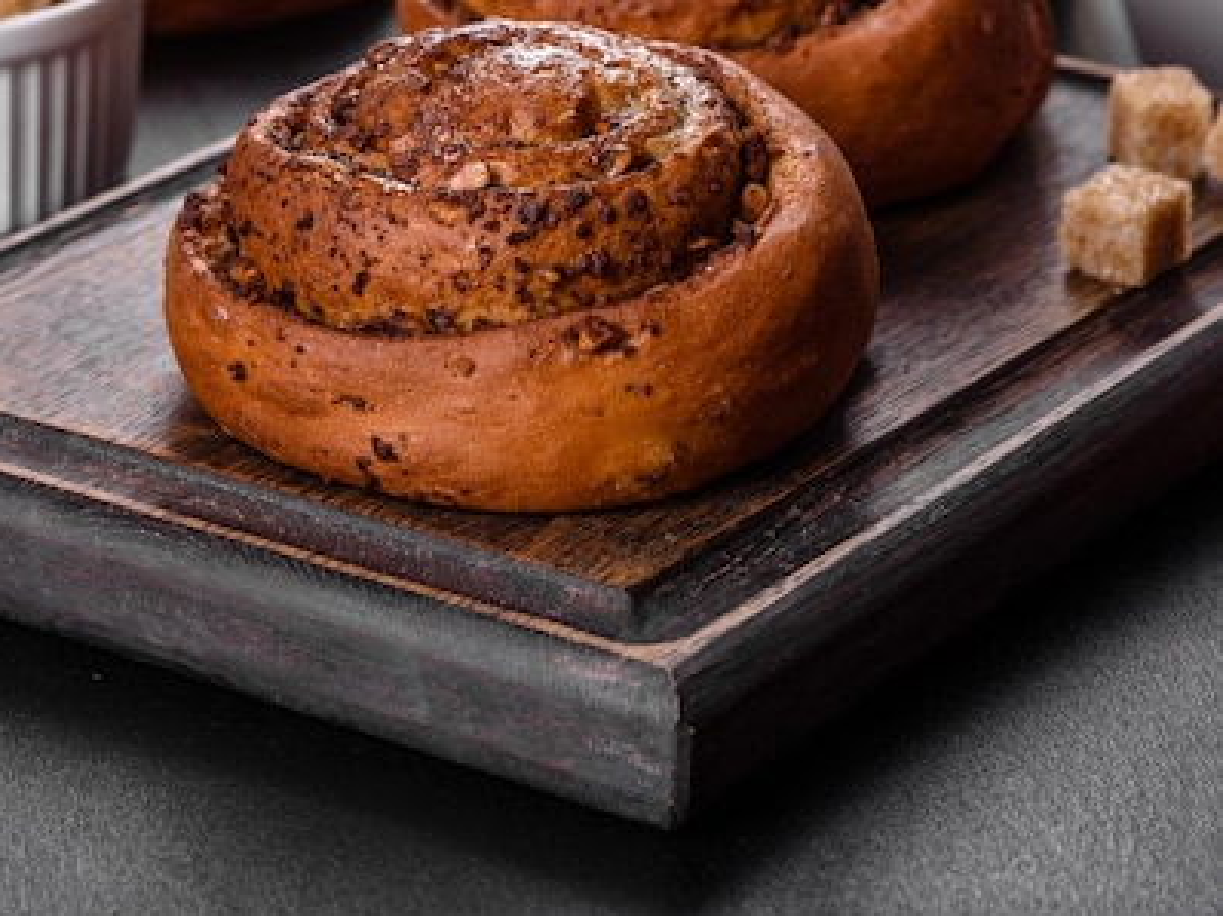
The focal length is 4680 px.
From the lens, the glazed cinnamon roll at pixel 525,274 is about 24.9 in away.
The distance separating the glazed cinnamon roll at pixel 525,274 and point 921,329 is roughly 3.4 in.
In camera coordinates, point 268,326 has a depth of 25.4 in.
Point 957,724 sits 24.6 in from the camera.
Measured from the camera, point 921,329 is 27.3 in away.
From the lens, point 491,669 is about 23.9 in away.
